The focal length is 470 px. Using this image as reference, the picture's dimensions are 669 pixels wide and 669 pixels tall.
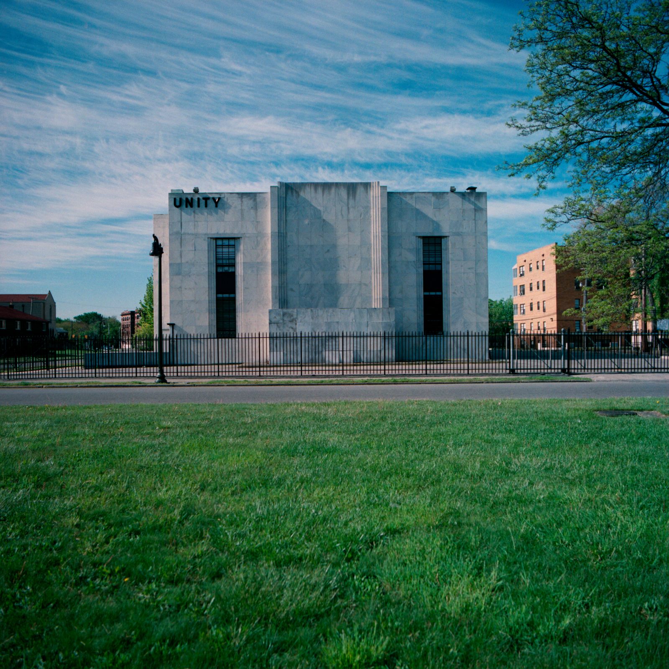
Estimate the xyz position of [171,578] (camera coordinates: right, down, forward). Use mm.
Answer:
(-1117, 1669, 3229)

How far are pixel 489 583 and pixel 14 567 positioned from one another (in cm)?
325

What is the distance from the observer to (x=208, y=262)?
37781 millimetres

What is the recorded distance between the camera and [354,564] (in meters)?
3.37

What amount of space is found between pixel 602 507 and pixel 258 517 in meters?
3.19

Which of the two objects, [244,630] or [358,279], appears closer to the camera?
[244,630]

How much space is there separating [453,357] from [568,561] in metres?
33.3

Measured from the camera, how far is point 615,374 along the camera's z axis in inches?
933

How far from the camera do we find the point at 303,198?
37438 millimetres

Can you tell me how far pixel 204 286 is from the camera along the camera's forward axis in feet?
124

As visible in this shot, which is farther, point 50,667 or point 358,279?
point 358,279

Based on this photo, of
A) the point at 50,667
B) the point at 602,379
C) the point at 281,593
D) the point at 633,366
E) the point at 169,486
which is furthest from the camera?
the point at 633,366

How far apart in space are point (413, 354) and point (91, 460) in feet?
104

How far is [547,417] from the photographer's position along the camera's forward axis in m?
9.21

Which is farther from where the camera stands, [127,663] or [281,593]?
[281,593]

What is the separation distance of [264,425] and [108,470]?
10.8 feet

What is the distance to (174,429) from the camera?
27.5 feet

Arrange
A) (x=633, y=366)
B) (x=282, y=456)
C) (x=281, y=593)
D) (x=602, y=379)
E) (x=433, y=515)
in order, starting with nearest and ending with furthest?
(x=281, y=593) → (x=433, y=515) → (x=282, y=456) → (x=602, y=379) → (x=633, y=366)

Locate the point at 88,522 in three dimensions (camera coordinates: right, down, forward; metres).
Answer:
(-2.14, 1.63, 4.10)

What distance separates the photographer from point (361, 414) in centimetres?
984

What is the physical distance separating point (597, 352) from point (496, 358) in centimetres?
746

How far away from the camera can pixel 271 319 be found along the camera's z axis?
33.6 m

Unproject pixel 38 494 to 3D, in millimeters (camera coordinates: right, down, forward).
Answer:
(-2994, 1623, 4777)
